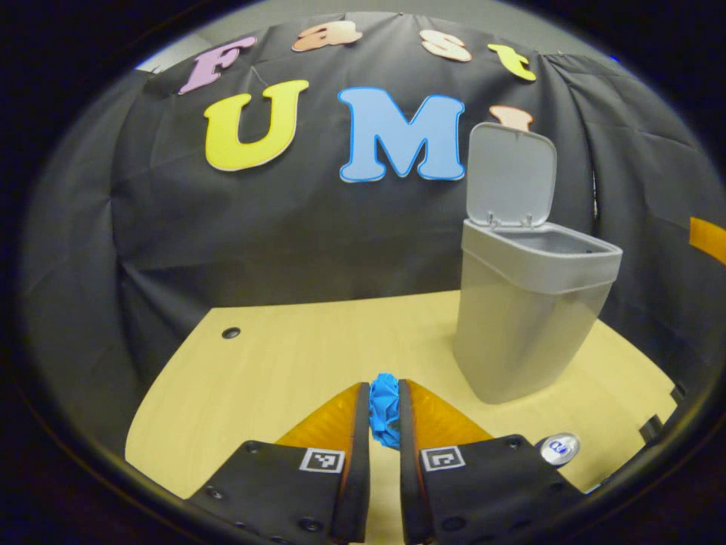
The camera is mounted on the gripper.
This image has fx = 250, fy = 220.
The camera sees point (453, 113) at a depth of 0.485 m.
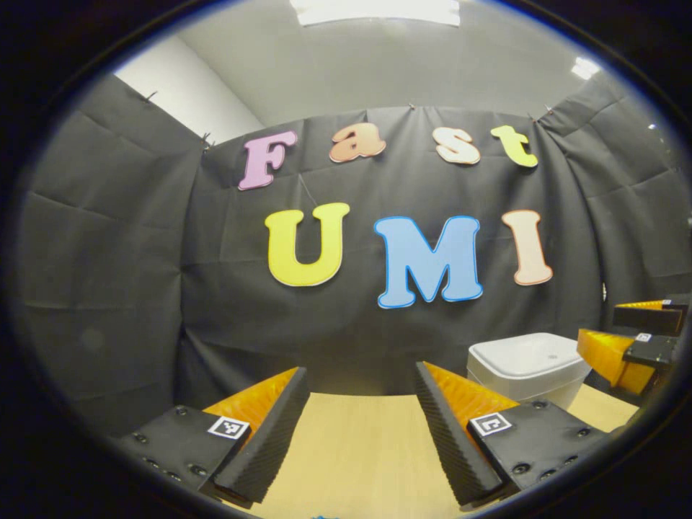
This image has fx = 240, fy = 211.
The camera sees point (357, 183) at a depth of 0.913 m.
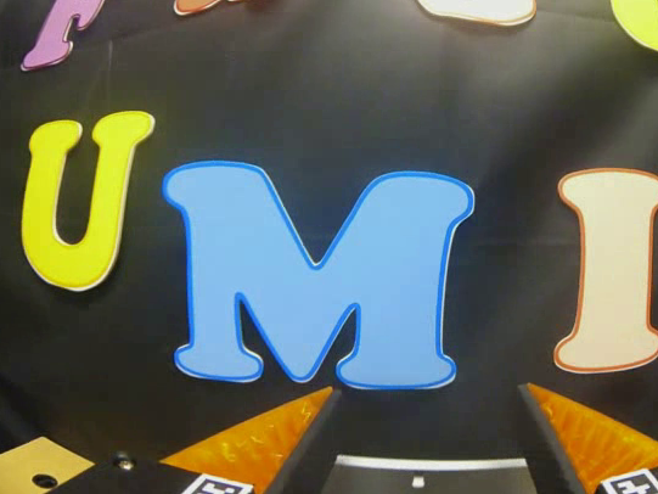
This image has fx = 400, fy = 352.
The camera sees point (269, 0) at a depth of 0.456 m.
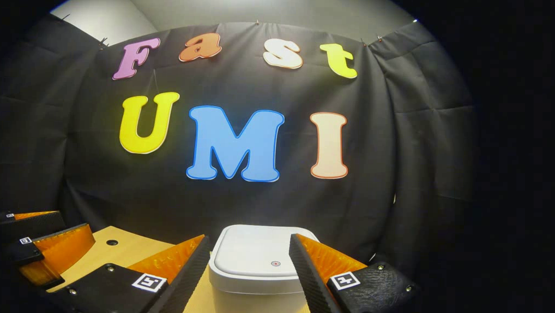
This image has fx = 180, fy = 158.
The camera sees point (151, 68) at a depth of 0.533 m.
